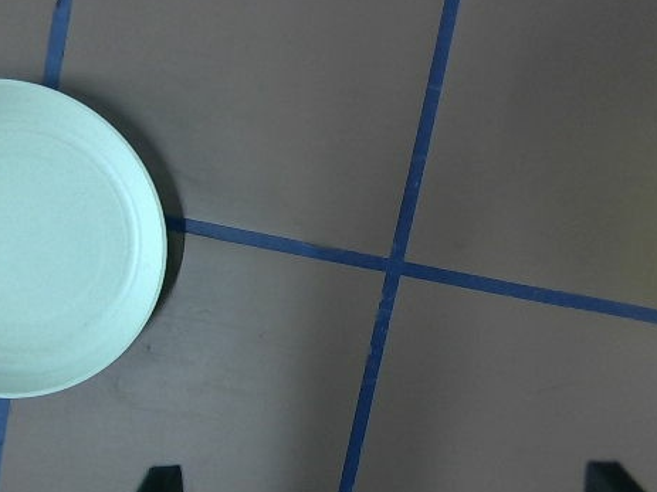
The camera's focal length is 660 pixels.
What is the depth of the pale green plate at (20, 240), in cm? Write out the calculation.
Real size ~ 19.8 cm
Edges: (18, 81), (18, 396)
Size in pixels = 396 - 81 = 315 px
Distance = focal length * real size / size in pixels = 660 * 19.8 / 315 = 41.5 cm
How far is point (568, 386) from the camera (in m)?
0.465
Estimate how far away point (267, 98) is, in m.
0.431
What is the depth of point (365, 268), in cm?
44.8
